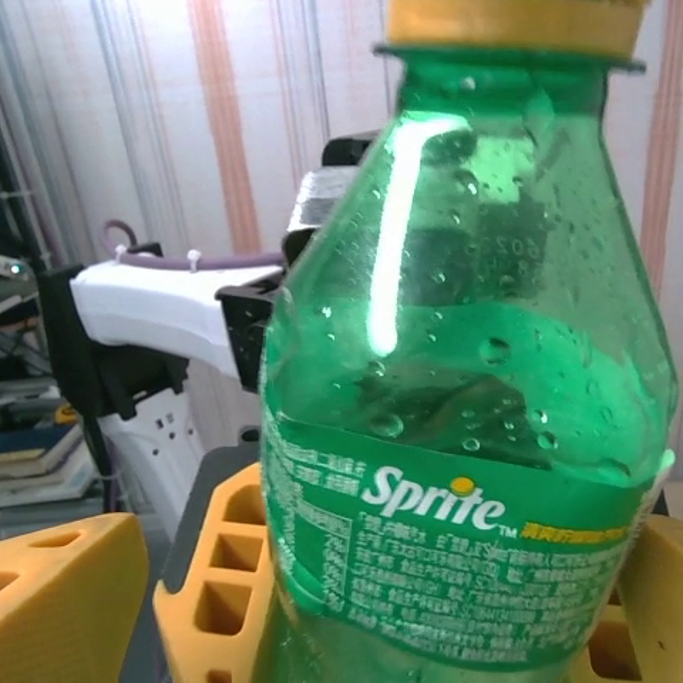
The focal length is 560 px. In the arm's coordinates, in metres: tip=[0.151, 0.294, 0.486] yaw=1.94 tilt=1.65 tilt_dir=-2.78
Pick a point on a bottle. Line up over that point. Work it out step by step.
Bottle: pixel (470, 383)
Going straight down, the gripper lands at: (380, 540)
Gap right in the image ≈ 0.014 m
Gap up in the image ≈ -0.011 m (measured parallel to the ground, though from here the point appears above the landing spot)
Image right, in the arm's axes = (cos(yaw), sin(yaw)) = (cos(1.94), sin(1.94)) = (-0.361, 0.933)
Image up, in the arm's axes = (-sin(yaw), cos(yaw)) = (-0.933, -0.361)
Move = gap right × image right + gap up × image up = 0.014 × (-0.361, 0.933) + (-0.011) × (-0.933, -0.361) = (0.005, 0.017) m
Goal = tip + move = (0.151, 0.294) + (0.005, 0.017) = (0.156, 0.311) m
Distance to move = √(0.005² + 0.017²) = 0.018 m
Lined up to begin with (within 0.02 m)? 0.018 < 0.02, so yes
